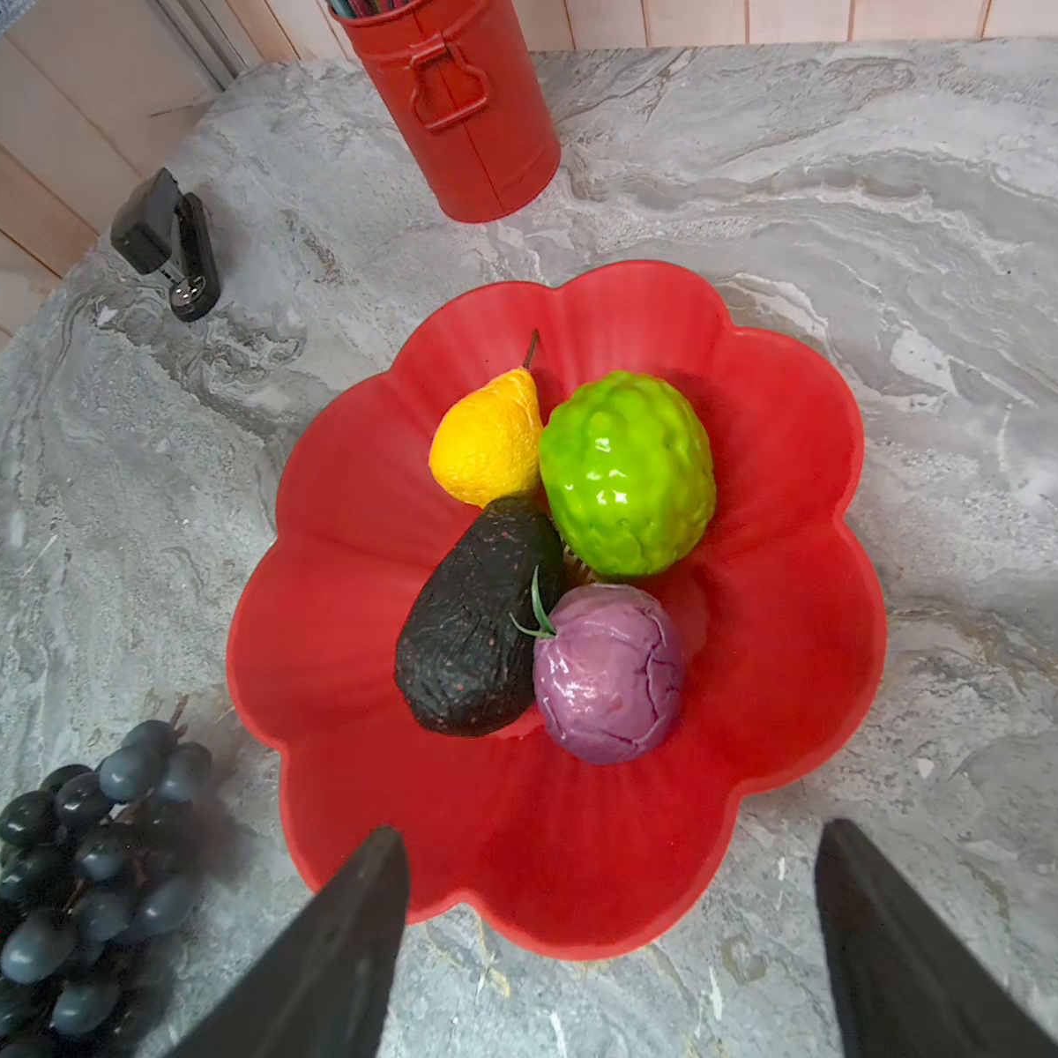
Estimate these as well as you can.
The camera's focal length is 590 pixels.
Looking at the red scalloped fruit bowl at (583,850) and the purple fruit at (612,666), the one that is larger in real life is the red scalloped fruit bowl.
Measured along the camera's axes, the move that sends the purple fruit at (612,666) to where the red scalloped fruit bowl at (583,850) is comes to 9 millimeters left, 58 millimeters down and 5 millimeters forward.
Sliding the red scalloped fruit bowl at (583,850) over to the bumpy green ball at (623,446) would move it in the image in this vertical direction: up.
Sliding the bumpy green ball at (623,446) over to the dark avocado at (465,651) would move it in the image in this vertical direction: down.
